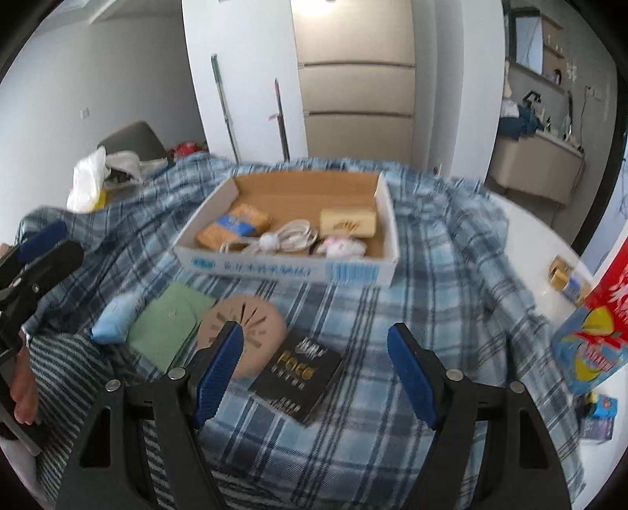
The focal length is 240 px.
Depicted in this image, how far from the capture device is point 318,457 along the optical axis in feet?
0.431

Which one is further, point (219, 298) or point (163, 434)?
point (219, 298)

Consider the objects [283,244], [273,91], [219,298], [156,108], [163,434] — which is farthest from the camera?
[156,108]

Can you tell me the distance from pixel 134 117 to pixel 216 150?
150.0 centimetres

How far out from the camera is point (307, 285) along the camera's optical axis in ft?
0.815

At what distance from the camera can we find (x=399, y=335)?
101 mm

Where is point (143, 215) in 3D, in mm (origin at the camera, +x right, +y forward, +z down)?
(-304, 349, -82)

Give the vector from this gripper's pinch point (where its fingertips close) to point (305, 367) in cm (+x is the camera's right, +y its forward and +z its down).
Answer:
(-0.6, 3.6, 4.0)

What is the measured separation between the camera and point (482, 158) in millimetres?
986

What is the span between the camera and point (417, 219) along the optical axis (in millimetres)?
312

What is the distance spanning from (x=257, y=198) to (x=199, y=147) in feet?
10.000

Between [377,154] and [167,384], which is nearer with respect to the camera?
[167,384]

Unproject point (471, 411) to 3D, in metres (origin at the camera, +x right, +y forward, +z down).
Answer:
(0.048, 0.051, 0.045)

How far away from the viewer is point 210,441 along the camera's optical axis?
138 mm

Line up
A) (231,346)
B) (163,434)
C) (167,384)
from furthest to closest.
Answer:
(231,346) → (167,384) → (163,434)

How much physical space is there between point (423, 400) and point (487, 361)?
0.135 m

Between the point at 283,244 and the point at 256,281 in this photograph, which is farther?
the point at 283,244

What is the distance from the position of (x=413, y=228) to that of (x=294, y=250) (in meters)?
0.159

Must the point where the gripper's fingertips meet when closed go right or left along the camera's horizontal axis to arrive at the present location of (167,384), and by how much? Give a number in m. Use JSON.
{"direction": "left", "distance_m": 0.052}

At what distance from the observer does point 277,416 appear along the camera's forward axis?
0.157 metres

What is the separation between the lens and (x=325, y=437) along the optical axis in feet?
0.466

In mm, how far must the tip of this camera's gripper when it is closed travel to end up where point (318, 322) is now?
89

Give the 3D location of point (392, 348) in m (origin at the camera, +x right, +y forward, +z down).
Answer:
(0.038, 0.105, 0.041)

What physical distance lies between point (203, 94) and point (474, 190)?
187.4cm

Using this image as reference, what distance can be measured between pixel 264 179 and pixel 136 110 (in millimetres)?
2941

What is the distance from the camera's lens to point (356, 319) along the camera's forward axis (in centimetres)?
21.5

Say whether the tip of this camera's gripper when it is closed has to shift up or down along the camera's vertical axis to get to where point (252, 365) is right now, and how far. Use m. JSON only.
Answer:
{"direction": "down", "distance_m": 0.044}
